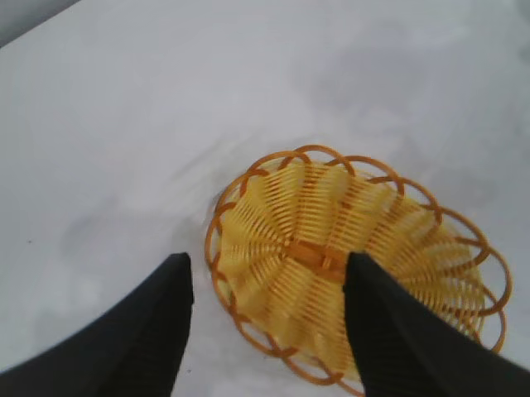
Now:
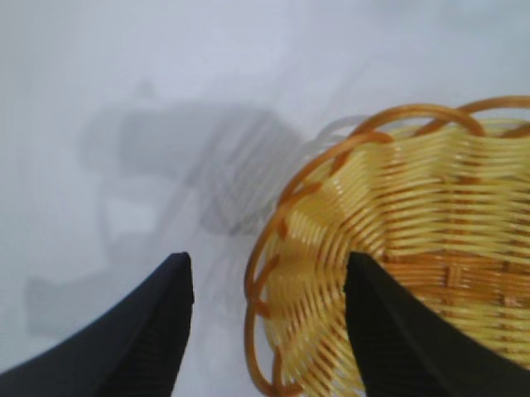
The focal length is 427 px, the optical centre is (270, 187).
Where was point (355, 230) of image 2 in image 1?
[278, 216]
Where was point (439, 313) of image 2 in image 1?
[313, 282]
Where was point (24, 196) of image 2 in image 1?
[90, 142]
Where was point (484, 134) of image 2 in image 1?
[356, 175]
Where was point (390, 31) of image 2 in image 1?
[331, 126]
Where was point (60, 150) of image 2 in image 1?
[124, 123]
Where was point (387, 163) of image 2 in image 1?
[307, 178]
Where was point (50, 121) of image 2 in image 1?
[125, 106]
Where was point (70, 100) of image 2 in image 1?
[142, 99]
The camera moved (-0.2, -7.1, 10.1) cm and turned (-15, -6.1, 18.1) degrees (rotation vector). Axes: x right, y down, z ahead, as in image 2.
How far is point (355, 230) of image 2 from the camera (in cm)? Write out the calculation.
Same point in image 1: (278, 216)
Lens distortion: small
Corrected for the turn = (278, 216) rotated by (15, 6.1, -18.1) degrees = (315, 93)
Parallax in y = 93 - 230 = -137 px
Pixels from centre = 93 - 187 = -94 px
Depth = (focal length · move down - pixels from centre · move ahead) / parallax = (427 · (-7.1) - (-94) · 10.1) / (-137) = (-3031.7 - (-949.4)) / (-137) = -2082.3 / (-137) = 15.2 cm
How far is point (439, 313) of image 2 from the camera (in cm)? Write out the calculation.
Same point in image 1: (313, 282)
Lens distortion: small
Corrected for the turn = (313, 282) rotated by (15, 6.1, -18.1) degrees = (368, 146)
Parallax in y = 146 - 313 = -167 px
Pixels from centre = 146 - 187 = -41 px
Depth = (focal length · move down - pixels from centre · move ahead) / parallax = (427 · (-7.1) - (-41) · 10.1) / (-167) = (-3031.7 - (-414.1)) / (-167) = -2617.6 / (-167) = 15.7 cm
